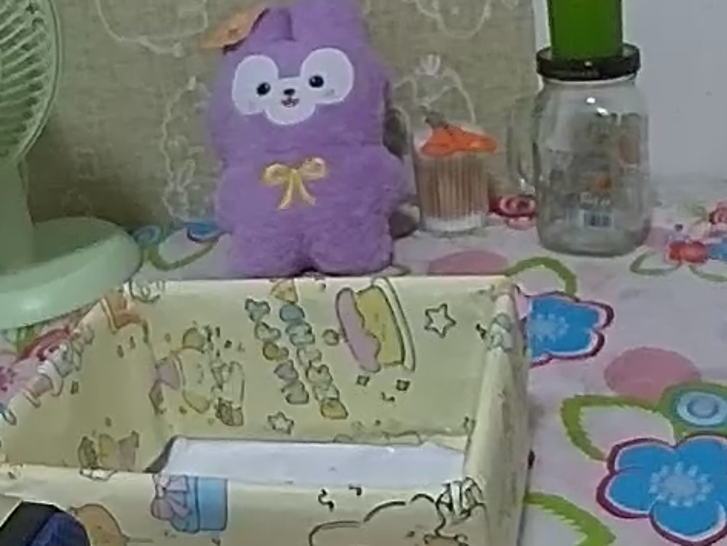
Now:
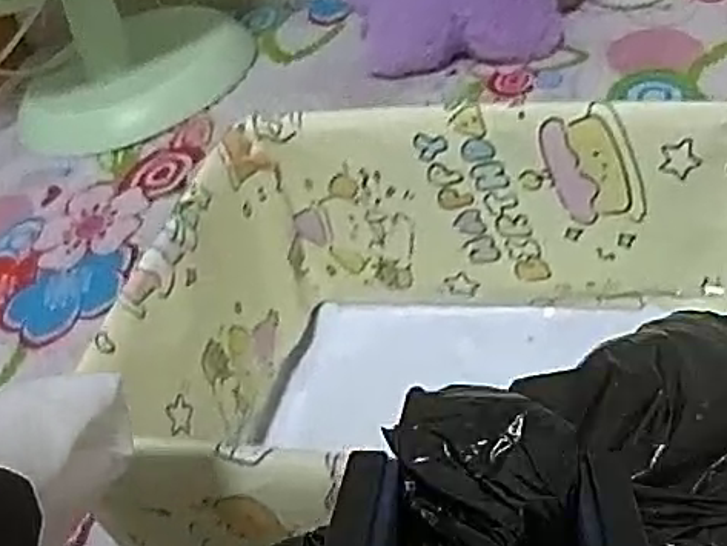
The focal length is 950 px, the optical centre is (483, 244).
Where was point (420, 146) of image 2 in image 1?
[249, 309]
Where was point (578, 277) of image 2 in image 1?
[368, 417]
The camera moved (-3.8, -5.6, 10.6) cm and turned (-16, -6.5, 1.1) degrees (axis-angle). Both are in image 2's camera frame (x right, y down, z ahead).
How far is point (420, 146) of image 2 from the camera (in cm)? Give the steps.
Match in image 1: (249, 309)
Lens distortion: small
Without the rotation = (249, 309) rotated by (16, 6.5, -1.1) degrees = (357, 45)
Shift in y = 45 - 146 = -101 px
Pixels from centre = 45 - 244 = -199 px
Depth = (focal length · move down - pixels from centre · move ahead) / shift = (950 · (-5.6) - (-199) · 10.6) / (-101) = (-5320 - (-2109.4)) / (-101) = -3210.6 / (-101) = 31.8 cm
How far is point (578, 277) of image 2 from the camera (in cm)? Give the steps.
Match in image 1: (368, 417)
Lens distortion: small
Without the rotation = (368, 417) rotated by (16, 6.5, -1.1) degrees = (478, 150)
Shift in y = 150 - 277 = -127 px
Pixels from centre = 150 - 244 = -94 px
Depth = (focal length · move down - pixels from centre · move ahead) / shift = (950 · (-5.6) - (-94) · 10.6) / (-127) = (-5320 - (-996.4)) / (-127) = -4323.6 / (-127) = 34.0 cm
